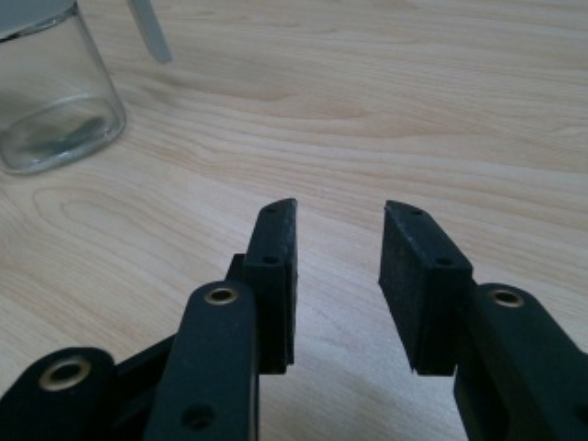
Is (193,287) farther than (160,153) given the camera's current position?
No

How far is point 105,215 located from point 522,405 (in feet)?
0.596

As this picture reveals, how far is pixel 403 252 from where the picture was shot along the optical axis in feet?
0.274

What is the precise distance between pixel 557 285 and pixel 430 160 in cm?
8.0

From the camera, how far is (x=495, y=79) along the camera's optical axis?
0.786 feet

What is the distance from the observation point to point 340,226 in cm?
17.0

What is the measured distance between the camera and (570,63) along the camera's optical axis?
0.247 metres

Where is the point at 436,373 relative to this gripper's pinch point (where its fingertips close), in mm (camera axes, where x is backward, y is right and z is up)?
(33, 16, -24)

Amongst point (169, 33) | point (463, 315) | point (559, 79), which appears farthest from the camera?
point (169, 33)

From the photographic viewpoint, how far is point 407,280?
0.082 meters

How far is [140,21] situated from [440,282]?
21.3 centimetres

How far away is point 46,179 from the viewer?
8.29 inches

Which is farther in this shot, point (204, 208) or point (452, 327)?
point (204, 208)

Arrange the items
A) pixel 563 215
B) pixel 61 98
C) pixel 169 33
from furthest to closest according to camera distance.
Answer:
1. pixel 169 33
2. pixel 61 98
3. pixel 563 215

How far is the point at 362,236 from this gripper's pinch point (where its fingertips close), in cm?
5.6

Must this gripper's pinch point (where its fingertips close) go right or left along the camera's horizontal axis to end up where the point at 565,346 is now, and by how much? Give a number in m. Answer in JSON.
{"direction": "right", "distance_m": 0.027}

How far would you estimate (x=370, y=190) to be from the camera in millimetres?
184

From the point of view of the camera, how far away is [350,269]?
0.155 m

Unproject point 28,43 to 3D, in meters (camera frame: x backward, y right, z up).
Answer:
(-0.182, -0.119, 0.080)

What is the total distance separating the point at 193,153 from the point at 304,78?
3.70 inches

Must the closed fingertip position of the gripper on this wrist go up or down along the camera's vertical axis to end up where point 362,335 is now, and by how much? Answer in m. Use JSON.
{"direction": "down", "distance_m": 0.033}

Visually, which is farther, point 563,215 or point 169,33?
point 169,33

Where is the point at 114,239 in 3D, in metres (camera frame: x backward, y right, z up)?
(-0.177, -0.078, -0.008)

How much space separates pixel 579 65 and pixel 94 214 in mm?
295

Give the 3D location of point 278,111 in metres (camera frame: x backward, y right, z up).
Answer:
(-0.235, -0.009, 0.064)

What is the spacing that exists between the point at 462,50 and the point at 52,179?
265mm

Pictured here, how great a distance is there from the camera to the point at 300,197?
0.185m
